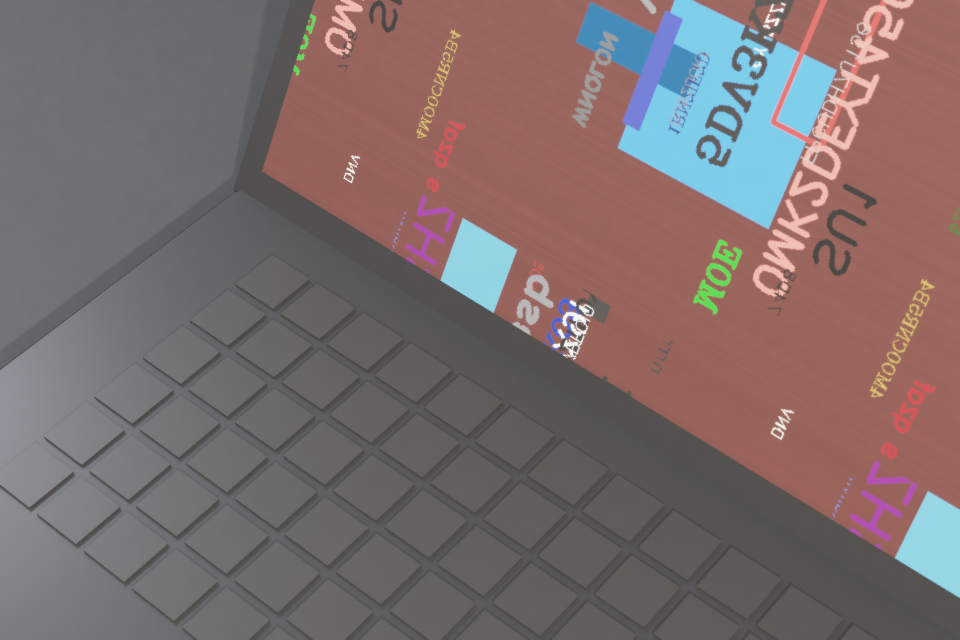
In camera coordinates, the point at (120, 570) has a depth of 48.7 cm.
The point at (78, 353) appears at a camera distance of 54.0 cm.
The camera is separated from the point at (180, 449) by 51.4 cm.
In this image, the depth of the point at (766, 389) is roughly 49.1 cm.
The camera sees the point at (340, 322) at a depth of 54.6 cm.
